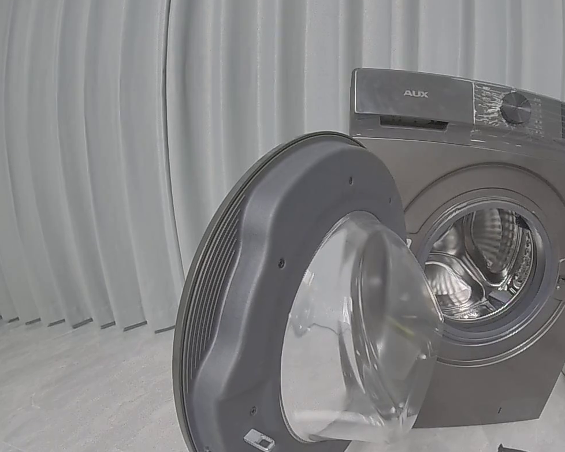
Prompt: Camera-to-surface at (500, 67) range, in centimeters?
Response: 85.2 cm.

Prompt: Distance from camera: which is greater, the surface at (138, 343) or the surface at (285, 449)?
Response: The surface at (138, 343).

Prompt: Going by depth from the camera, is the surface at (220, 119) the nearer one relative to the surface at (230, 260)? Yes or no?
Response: No.

